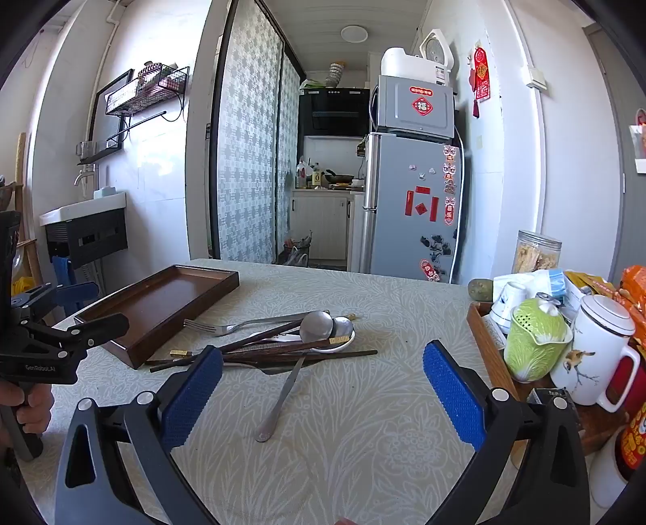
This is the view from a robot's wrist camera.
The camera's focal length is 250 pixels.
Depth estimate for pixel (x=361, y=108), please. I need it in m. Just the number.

2.157

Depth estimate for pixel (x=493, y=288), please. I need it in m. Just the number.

0.356

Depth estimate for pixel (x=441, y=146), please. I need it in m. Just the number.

0.801

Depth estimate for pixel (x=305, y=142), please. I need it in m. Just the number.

2.521

